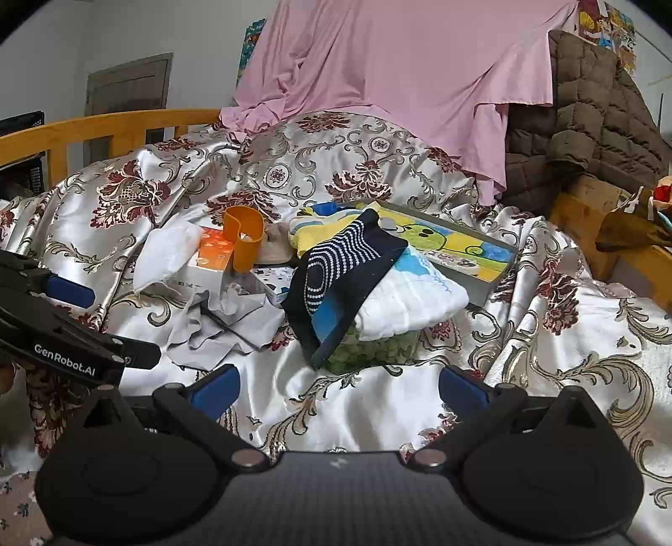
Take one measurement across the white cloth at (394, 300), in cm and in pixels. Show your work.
True size ~ 5.3 cm
Opposite edges: (376, 285), (427, 327)
Apparent size = sqrt((427 - 376)**2 + (327 - 285)**2) = 66 px
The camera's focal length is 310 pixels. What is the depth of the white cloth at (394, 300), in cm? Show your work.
Depth = focal length * true size / apparent size = 310 * 5.3 / 66 = 24.9 cm
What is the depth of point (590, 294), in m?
0.294
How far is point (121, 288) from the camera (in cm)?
27.1
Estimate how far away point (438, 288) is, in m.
0.265
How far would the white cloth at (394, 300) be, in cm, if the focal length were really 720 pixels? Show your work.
Depth = focal length * true size / apparent size = 720 * 5.3 / 66 = 57.8 cm
